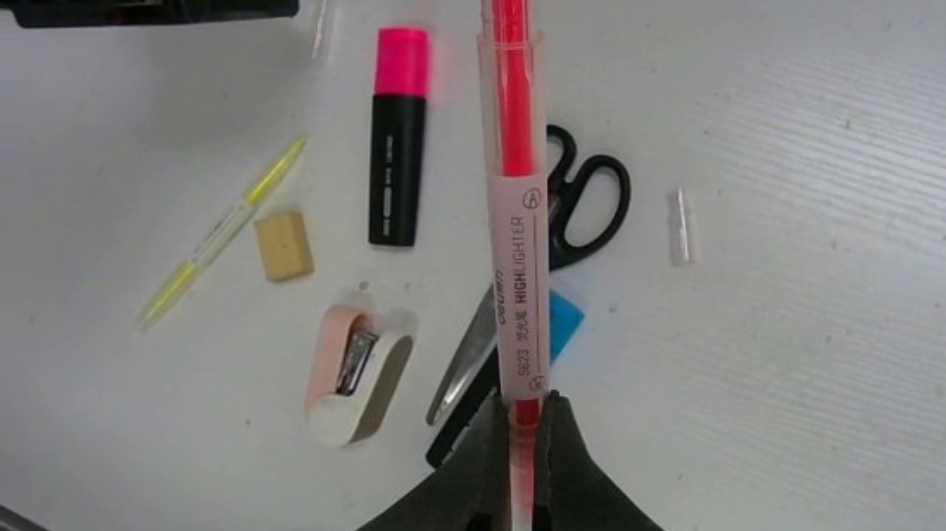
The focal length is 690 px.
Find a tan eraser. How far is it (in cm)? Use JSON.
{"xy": [282, 233], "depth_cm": 34.6}
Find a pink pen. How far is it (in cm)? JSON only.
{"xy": [511, 43], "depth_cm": 10.4}
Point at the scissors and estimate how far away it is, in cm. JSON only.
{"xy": [565, 190], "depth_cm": 31.7}
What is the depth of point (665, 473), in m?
0.317
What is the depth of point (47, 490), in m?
0.401
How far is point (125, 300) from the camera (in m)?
0.384
